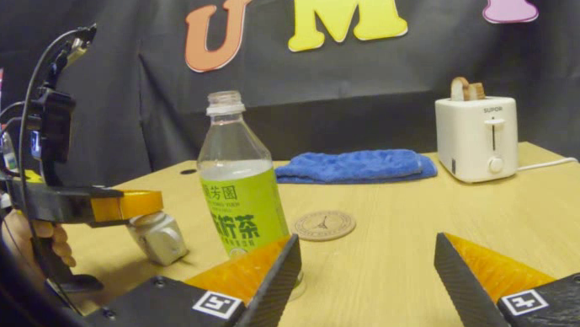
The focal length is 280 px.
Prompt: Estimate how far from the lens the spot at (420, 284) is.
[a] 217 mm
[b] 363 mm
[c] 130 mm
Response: a

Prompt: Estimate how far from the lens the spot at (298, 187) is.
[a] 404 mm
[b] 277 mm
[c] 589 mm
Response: c

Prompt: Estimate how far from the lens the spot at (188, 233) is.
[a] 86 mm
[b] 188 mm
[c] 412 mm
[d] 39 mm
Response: c

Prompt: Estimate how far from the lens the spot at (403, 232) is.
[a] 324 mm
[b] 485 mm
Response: a

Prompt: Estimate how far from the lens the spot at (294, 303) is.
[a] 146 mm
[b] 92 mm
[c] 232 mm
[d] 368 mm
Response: c

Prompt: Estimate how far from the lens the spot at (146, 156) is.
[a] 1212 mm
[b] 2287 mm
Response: a

